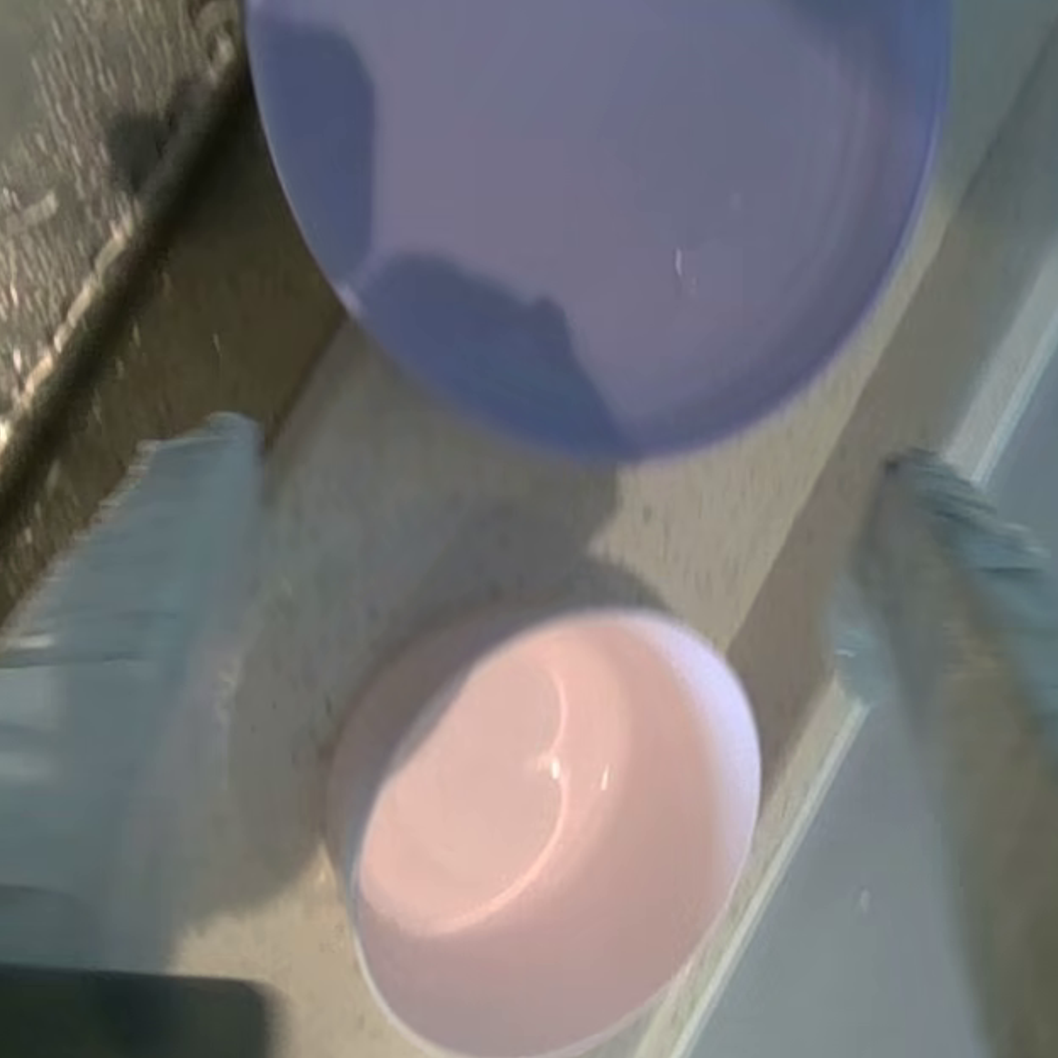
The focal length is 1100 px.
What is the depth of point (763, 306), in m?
0.308
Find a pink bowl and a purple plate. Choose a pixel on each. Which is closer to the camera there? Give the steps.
Pink bowl: pixel (546, 831), depth: about 32.8 cm
Purple plate: pixel (609, 160), depth: about 28.5 cm
Compare the depths: 28.5 < 32.8
Closer to the camera: purple plate
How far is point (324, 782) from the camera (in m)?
0.292
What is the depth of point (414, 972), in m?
0.298
